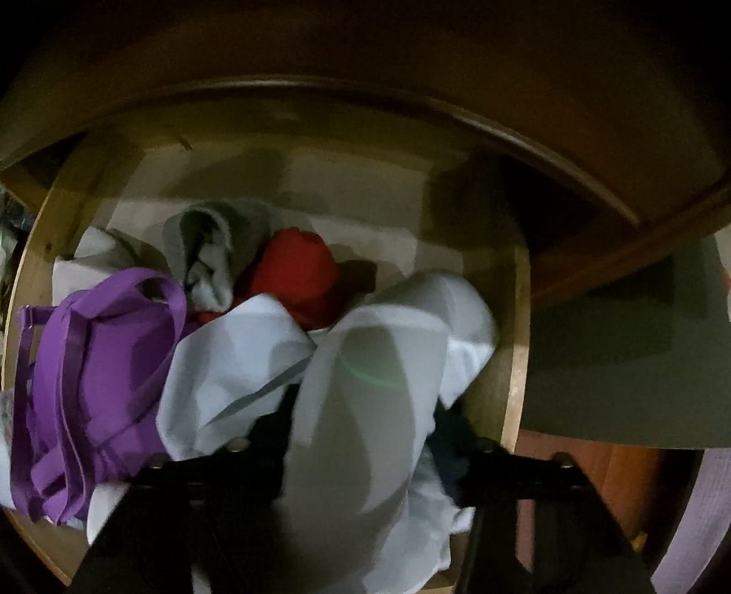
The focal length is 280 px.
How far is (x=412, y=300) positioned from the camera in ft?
0.328

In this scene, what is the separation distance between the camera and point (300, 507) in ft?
0.211

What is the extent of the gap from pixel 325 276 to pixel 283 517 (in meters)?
0.104

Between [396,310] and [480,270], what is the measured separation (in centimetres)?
10.5

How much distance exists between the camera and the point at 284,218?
0.190 meters

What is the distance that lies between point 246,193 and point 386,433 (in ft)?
0.645

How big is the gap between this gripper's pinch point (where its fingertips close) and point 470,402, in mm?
66

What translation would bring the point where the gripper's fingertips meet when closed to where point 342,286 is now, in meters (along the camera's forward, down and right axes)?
(0.057, -0.056, -0.013)

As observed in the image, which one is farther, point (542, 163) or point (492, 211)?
point (492, 211)

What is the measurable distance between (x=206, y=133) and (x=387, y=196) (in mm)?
171

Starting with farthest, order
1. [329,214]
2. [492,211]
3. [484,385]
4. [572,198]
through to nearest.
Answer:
[329,214] → [492,211] → [484,385] → [572,198]

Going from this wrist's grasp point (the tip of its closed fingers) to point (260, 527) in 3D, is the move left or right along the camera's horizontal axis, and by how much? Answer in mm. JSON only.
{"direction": "left", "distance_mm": 27}

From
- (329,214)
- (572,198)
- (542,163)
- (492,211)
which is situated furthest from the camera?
(329,214)

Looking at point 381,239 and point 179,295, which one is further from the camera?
point 381,239

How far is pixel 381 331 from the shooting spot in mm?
89

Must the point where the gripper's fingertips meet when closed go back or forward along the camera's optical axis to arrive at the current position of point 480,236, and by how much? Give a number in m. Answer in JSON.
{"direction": "forward", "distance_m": 0.045}

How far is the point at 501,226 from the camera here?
14.9cm

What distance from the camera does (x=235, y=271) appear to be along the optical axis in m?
0.118

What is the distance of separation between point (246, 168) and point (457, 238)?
7.06 inches

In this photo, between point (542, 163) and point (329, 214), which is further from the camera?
point (329, 214)

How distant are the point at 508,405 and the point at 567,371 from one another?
17.3cm

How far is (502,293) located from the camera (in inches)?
5.52

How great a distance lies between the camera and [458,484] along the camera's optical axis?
7.2 centimetres

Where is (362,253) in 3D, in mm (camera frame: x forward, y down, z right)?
(193, -43, 2)

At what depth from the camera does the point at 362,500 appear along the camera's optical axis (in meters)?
0.067

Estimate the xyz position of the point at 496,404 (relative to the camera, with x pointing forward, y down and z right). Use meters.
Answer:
(0.122, 0.044, 0.067)

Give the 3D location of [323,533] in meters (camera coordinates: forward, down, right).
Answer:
(0.060, 0.060, -0.010)
